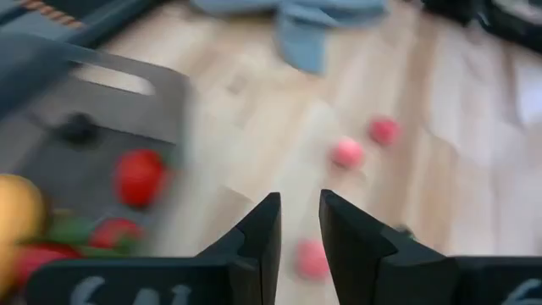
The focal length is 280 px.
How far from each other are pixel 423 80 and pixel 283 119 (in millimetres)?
222

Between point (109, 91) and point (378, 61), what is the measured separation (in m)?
0.329

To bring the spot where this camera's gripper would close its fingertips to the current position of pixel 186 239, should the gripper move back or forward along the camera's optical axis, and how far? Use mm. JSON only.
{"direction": "forward", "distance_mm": 102}

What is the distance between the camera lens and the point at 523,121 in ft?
1.208

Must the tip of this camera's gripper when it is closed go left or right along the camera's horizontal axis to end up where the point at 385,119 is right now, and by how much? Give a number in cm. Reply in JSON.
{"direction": "right", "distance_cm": 10.9}

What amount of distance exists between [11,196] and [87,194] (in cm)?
4.4

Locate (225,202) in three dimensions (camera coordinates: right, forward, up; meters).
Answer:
(-0.041, 0.233, -0.040)

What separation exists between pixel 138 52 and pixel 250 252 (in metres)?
0.315

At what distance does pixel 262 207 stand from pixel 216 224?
145mm

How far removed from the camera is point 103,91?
0.214 meters

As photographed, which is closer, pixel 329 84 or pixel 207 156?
pixel 207 156

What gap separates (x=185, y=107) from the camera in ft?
0.613

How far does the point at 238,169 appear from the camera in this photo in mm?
252

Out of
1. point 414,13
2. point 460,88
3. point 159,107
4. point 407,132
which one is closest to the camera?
point 159,107

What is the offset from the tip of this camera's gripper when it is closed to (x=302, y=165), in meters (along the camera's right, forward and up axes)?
(0.018, 0.157, 0.009)

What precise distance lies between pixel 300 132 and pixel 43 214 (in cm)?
22.3

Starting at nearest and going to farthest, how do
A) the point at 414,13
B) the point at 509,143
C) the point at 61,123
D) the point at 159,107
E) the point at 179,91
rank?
the point at 179,91 < the point at 159,107 < the point at 61,123 < the point at 509,143 < the point at 414,13

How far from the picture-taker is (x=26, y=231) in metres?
0.168

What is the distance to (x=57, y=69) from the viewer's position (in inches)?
7.83

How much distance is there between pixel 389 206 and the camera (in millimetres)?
261

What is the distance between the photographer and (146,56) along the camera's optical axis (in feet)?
0.998

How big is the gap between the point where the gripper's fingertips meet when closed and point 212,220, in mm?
133

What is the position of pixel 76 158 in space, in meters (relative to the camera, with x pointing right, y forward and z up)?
(-0.164, 0.226, -0.002)

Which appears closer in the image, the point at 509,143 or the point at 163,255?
the point at 163,255

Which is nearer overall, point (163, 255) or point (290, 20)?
point (163, 255)

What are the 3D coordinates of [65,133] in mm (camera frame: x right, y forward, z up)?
(-176, 229, 18)

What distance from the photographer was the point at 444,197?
0.278 m
